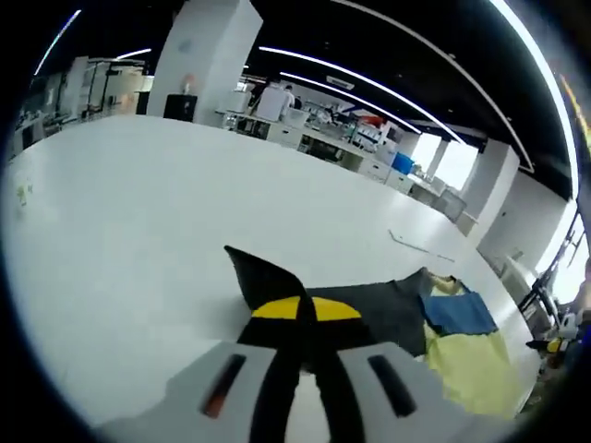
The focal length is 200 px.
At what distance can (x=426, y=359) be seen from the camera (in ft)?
0.548

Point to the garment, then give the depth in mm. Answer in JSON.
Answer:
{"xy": [370, 310], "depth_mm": 234}

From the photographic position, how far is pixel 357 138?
559.2cm

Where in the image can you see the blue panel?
(459, 312)

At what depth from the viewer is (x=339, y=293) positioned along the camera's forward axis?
0.814ft

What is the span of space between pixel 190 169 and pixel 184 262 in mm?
304

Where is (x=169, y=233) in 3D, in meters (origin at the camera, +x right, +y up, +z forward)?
(-0.190, -0.025, 0.225)

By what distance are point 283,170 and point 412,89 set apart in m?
4.985

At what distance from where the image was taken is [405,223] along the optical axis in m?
0.600

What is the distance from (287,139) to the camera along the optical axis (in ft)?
7.117

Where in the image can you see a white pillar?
(199, 55)

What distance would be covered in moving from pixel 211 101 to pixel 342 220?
257.8 cm

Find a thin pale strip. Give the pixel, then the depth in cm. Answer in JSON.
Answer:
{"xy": [410, 245], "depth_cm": 46.6}

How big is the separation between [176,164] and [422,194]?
11.551 ft

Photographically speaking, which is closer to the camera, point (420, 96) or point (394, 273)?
point (394, 273)

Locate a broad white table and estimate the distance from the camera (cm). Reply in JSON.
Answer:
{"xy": [138, 212], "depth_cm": 22.5}

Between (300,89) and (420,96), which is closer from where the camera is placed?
(420,96)

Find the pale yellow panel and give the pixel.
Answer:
(466, 365)

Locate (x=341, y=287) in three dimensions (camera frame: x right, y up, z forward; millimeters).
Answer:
(52, -102, 259)

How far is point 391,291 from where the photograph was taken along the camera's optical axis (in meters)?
0.283

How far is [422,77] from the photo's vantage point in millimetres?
2664

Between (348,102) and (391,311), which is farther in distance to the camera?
(348,102)

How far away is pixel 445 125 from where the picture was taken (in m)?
4.087
